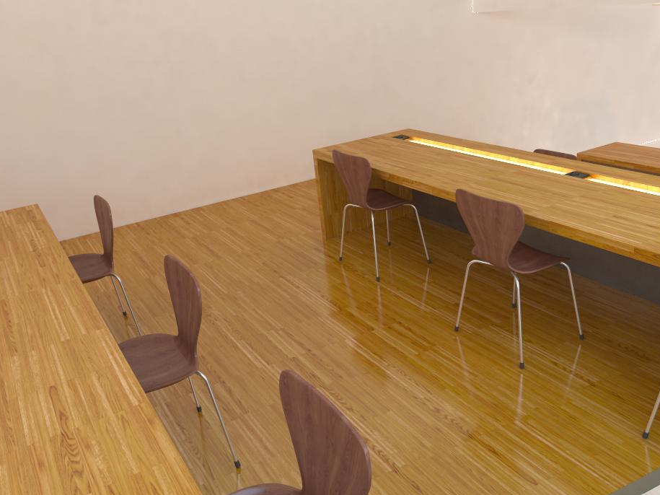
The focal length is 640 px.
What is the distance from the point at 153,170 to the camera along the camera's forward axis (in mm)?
5036

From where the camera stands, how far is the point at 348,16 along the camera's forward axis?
18.1 feet

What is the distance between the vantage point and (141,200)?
16.6 feet

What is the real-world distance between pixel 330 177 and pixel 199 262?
100 centimetres

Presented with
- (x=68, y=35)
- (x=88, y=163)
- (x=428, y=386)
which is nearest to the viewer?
(x=428, y=386)

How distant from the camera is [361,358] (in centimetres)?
282

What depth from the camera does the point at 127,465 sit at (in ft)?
4.50

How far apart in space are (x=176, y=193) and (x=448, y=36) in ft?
9.81

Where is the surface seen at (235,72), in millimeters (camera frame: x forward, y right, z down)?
(5152, -760, -1408)

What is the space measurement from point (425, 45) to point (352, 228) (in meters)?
2.52

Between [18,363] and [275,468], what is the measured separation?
0.90 metres

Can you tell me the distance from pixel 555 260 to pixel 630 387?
22.4 inches

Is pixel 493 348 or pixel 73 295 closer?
pixel 73 295

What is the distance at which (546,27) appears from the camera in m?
6.68

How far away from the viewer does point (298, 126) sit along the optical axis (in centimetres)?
555

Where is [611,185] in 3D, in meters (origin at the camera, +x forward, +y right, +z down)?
(2.80, 1.24, -0.27)

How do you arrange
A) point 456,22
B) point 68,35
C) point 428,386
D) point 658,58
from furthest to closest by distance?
point 658,58 > point 456,22 > point 68,35 > point 428,386

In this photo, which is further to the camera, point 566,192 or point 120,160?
point 120,160

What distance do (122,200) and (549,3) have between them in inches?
152

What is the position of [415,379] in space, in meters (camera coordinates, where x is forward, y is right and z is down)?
(2.63, 0.35, 0.54)

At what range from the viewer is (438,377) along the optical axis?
103 inches

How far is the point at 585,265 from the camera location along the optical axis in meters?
3.31

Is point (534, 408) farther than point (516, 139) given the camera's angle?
No
